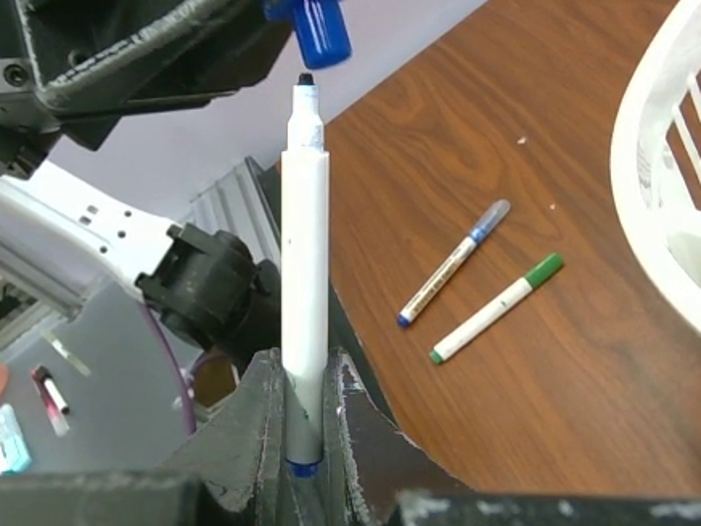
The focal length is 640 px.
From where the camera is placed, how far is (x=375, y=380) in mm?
515

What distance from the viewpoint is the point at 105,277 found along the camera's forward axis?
2.666ft

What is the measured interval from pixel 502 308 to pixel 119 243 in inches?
11.67

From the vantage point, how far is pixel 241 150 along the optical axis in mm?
790

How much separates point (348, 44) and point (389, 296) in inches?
17.83

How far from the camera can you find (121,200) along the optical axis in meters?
0.779

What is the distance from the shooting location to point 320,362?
12.8 cm

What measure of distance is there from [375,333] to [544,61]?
31.4 cm

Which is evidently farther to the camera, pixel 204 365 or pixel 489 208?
pixel 204 365

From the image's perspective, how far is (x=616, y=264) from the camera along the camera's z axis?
1.526 feet

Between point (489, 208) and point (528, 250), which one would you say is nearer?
point (528, 250)

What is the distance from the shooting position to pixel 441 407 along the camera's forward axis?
47.1 cm

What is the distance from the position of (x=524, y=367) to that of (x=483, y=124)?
0.264 m

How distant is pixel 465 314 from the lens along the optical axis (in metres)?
0.508

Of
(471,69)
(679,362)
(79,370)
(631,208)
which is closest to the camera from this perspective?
(631,208)

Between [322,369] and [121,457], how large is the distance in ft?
1.818

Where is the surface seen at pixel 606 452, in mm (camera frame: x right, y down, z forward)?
(158, 118, 395)

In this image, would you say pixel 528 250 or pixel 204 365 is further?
pixel 204 365

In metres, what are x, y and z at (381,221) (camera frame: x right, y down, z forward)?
(0.029, -0.040, 0.618)

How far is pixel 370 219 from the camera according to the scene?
2.061 feet

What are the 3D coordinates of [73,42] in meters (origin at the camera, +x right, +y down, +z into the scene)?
(-0.069, -0.054, 0.154)

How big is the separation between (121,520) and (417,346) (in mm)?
489

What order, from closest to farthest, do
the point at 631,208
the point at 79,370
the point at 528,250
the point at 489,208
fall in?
the point at 631,208 < the point at 528,250 < the point at 489,208 < the point at 79,370
